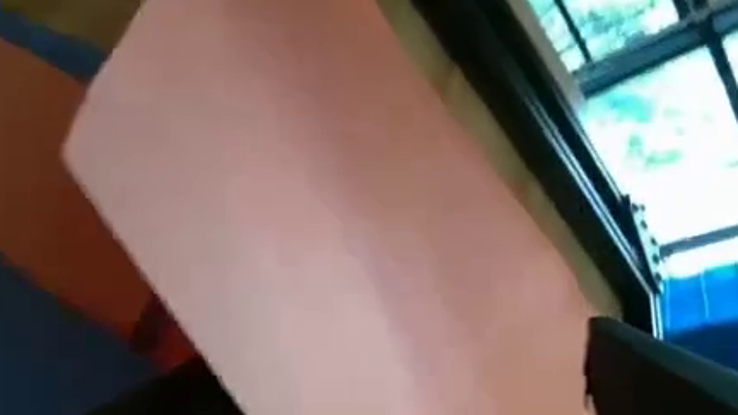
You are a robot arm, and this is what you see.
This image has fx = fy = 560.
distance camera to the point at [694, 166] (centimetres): 289
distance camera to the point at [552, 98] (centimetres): 36
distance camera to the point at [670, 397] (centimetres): 8
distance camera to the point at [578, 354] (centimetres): 31
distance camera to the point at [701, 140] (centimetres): 279
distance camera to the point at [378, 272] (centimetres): 20
